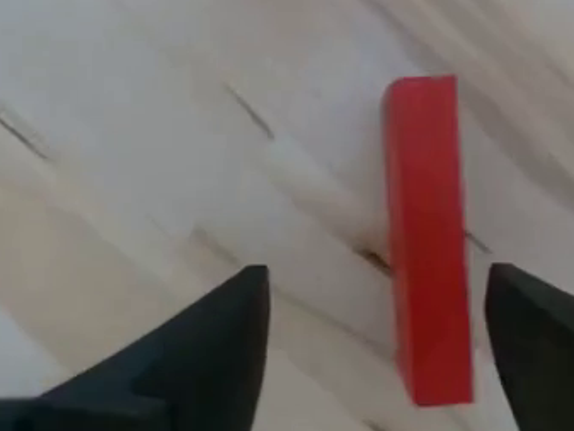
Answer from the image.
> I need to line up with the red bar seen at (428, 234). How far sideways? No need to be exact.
1 centimeter right
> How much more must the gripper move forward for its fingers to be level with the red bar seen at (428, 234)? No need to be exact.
1 centimeter
